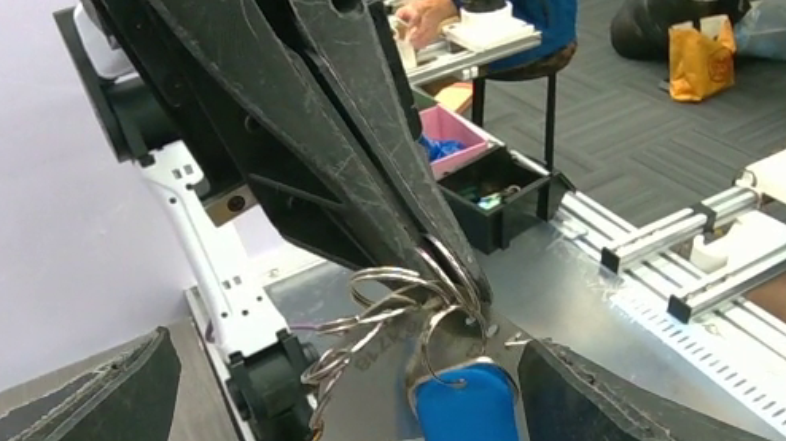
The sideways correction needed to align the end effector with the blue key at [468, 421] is 3 cm to the right.
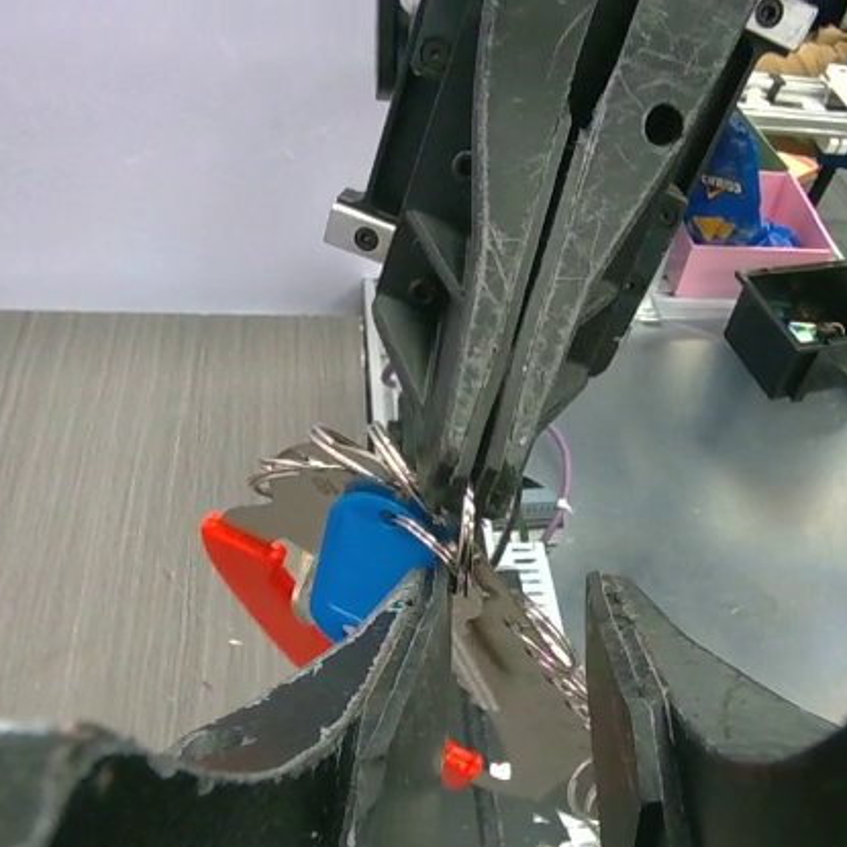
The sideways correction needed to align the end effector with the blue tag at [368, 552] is 3 cm to the left.
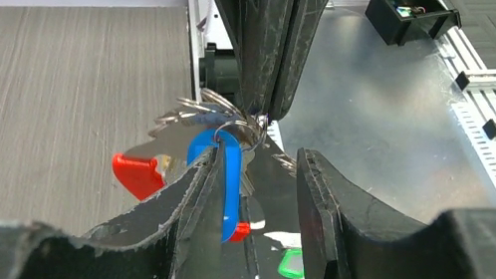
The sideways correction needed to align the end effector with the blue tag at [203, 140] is 2 cm to the left.
